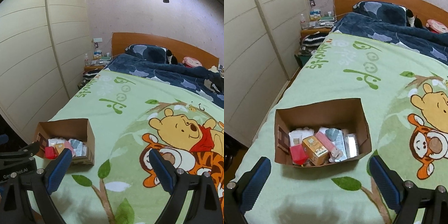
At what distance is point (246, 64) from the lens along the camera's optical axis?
32.75 inches

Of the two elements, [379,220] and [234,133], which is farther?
[234,133]

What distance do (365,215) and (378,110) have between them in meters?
0.387

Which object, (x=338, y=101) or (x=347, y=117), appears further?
(x=347, y=117)

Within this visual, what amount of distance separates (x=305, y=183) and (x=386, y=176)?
36.1 cm

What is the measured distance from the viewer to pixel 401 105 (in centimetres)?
52.7

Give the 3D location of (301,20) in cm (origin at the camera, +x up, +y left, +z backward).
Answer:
(114.2, 38.1, -130.4)

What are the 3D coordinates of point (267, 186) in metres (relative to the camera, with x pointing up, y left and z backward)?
(-0.253, 0.229, -0.353)

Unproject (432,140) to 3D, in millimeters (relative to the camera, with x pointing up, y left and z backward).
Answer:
(-108, -403, -430)

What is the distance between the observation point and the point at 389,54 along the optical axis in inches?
29.57

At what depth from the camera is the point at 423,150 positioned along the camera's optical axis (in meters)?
0.412

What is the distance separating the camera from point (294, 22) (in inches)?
47.98

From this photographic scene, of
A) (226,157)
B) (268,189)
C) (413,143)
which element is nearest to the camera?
(268,189)

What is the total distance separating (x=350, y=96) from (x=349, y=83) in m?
0.079

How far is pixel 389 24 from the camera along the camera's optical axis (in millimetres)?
1071

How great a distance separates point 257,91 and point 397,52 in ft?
3.856

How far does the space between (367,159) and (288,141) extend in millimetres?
264

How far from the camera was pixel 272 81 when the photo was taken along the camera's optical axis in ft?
3.939

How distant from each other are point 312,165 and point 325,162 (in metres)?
0.043

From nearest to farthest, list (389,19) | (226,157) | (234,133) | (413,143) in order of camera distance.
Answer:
(413,143) < (234,133) < (226,157) < (389,19)

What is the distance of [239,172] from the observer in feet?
1.218

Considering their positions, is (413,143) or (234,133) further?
(234,133)

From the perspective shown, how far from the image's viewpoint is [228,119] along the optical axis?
748 mm
